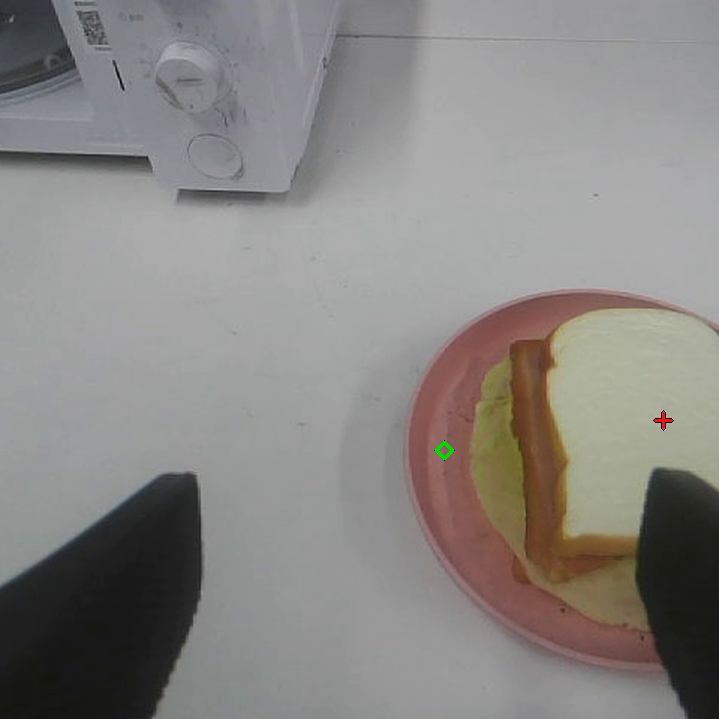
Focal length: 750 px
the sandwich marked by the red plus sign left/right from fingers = right 12 cm
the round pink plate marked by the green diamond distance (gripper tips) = 26 cm
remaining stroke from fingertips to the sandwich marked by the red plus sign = 20 cm
